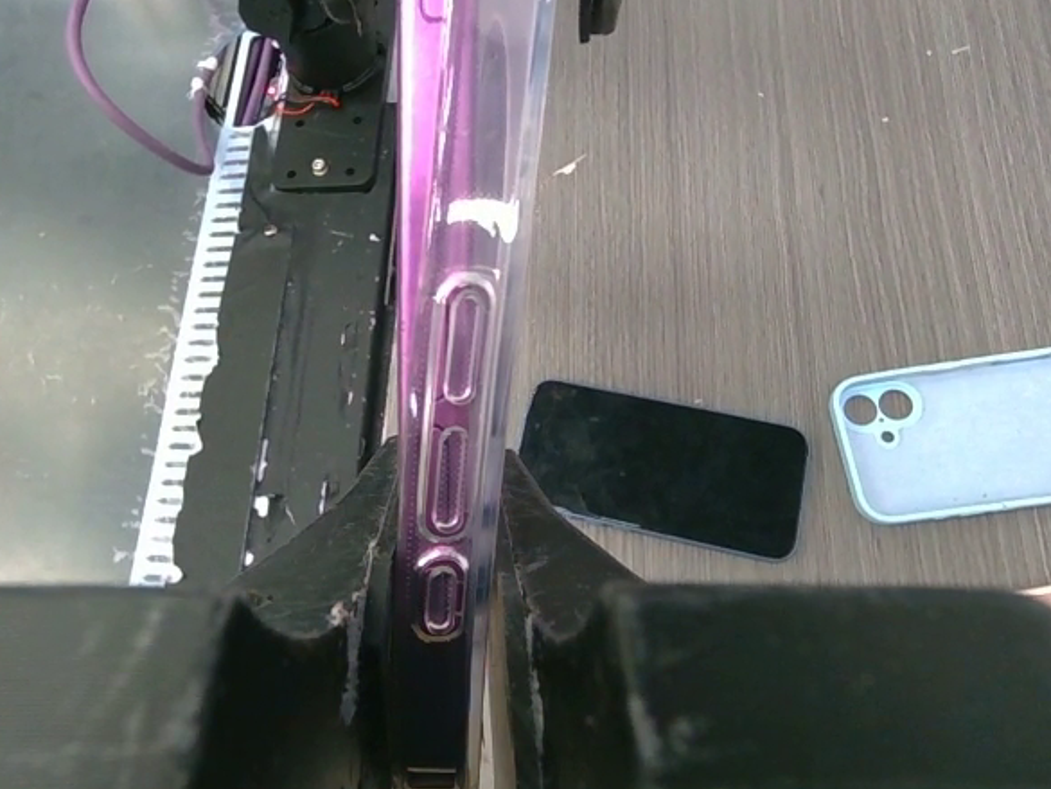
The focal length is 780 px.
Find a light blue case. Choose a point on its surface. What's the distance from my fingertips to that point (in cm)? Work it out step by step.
Where the fingertips would meet: at (449, 460), depth: about 14.9 cm
Light blue case: at (987, 434), depth: about 38.6 cm
Ahead = object depth - fingertip depth = 38.6 - 14.9 = 23.7 cm
Right of the fingertips: about 26.4 cm
Down from the fingertips: about 1.4 cm
Straight-line distance = sqrt(ahead^2 + right^2 + down^2) = sqrt(23.7^2 + 26.4^2 + 1.4^2) = 35.5 cm
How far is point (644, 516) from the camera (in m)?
0.397
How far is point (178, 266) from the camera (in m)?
0.506
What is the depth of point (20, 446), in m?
0.480
